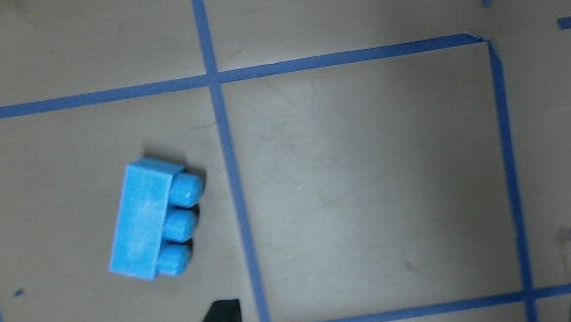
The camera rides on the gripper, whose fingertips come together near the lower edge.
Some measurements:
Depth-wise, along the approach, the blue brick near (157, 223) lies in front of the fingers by 28.0 cm.
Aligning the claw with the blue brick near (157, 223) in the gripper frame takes 18.9 cm left and 6.5 cm down.
